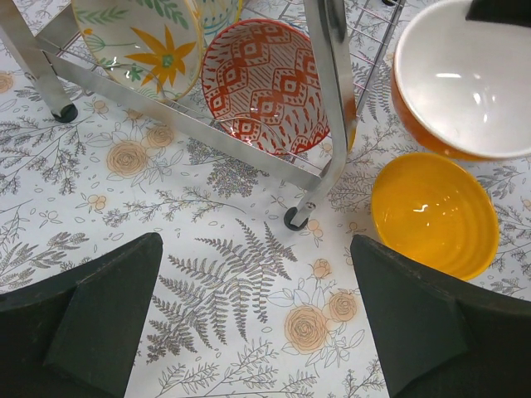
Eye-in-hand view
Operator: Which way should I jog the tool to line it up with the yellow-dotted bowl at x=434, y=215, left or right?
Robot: right
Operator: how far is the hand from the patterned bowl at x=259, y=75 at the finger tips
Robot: 18.7 centimeters
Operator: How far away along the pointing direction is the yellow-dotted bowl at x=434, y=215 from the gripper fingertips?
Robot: 12.4 centimeters
